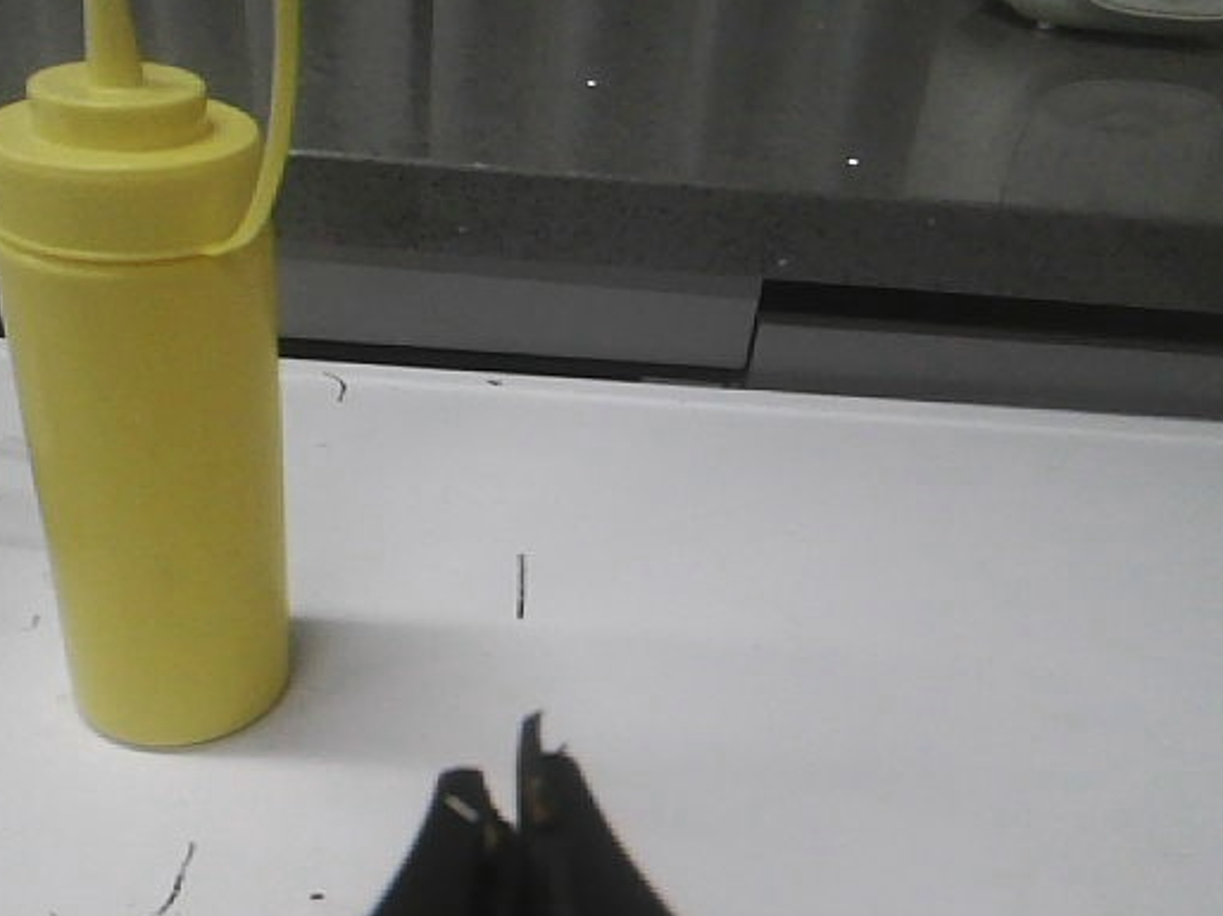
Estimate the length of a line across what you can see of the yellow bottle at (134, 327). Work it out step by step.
Actual span ≈ 17.5 cm
Endpoints: (128, 740), (138, 55)
Apparent span = sqrt((138 - 128)^2 + (740 - 55)^2) = 685 px
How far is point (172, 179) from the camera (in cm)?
24.3
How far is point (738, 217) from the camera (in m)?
0.492
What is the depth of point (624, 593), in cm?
40.6
